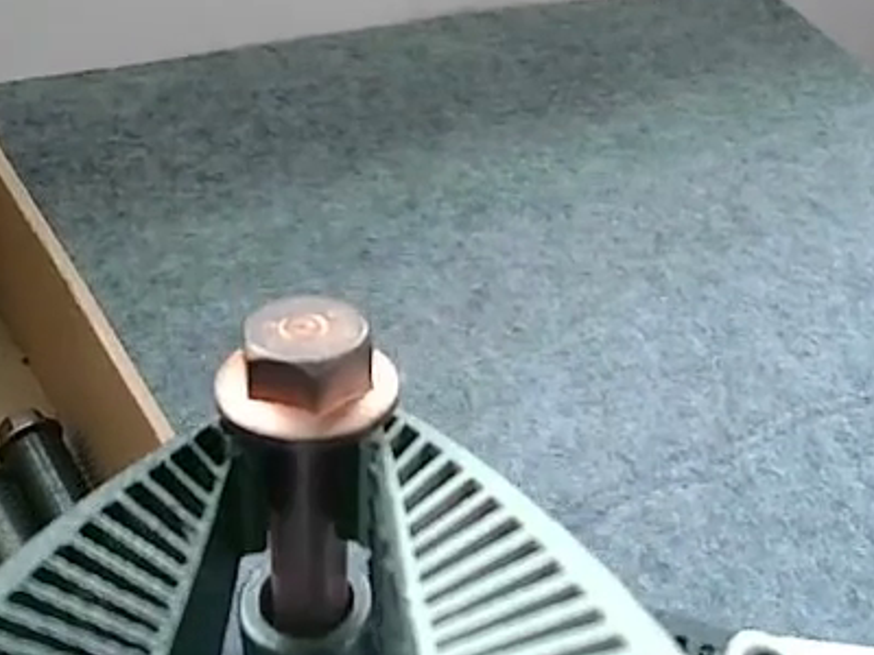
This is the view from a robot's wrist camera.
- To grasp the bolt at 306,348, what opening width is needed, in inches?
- 0.6 in.
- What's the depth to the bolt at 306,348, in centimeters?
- 11.5 cm.
